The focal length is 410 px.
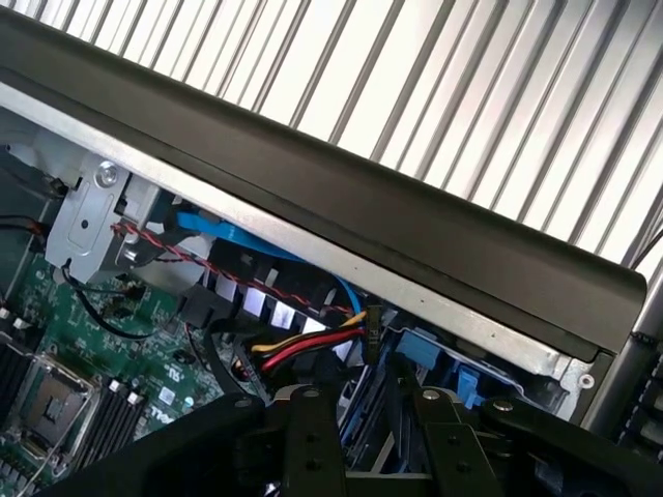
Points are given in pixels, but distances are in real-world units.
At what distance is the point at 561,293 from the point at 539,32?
0.894 ft

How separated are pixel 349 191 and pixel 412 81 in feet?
0.728

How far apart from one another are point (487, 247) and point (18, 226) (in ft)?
1.232

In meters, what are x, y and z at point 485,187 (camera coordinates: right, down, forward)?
(0.122, -0.052, 0.322)

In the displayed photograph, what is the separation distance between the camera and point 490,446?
3.77 inches

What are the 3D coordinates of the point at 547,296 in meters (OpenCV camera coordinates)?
(0.077, 0.016, 0.144)

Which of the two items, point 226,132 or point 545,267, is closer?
point 545,267

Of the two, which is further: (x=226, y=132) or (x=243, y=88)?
(x=243, y=88)

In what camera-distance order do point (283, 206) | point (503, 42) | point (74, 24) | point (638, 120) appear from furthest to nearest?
point (74, 24)
point (503, 42)
point (638, 120)
point (283, 206)

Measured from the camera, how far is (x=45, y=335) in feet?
1.255

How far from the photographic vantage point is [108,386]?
0.341 m

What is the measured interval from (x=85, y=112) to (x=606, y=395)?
372 mm

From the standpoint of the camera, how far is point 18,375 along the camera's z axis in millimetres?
382

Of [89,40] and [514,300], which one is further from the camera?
[89,40]

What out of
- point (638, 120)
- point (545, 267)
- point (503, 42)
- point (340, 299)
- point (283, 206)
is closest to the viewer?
point (545, 267)

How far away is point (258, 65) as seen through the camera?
1.215ft

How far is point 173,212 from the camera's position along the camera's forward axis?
0.213 meters

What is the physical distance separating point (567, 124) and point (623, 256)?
108mm

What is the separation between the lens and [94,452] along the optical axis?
0.359m

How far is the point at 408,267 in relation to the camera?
156 mm

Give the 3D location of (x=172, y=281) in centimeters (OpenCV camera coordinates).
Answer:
(-14.1, 2.5, 36.3)

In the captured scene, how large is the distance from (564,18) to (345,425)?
343 mm

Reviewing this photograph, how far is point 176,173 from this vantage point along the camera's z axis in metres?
0.184
